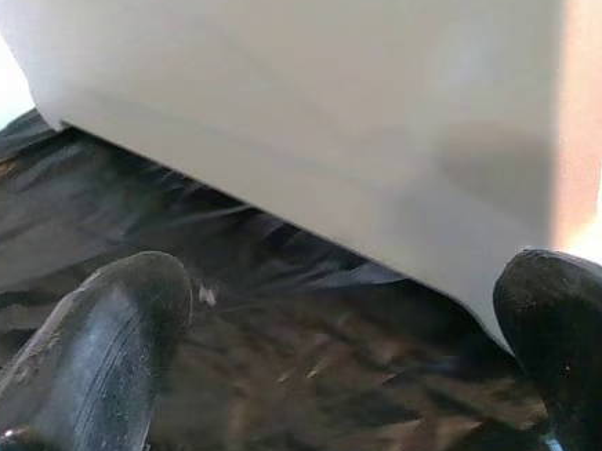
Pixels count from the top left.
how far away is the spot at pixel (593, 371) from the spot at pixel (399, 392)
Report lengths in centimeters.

14.4 centimeters.

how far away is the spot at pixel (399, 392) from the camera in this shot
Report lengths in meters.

0.212 meters.

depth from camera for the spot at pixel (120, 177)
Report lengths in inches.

16.0 inches.

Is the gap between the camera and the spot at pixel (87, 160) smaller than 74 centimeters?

Yes.

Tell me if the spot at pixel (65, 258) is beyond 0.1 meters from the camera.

Yes.

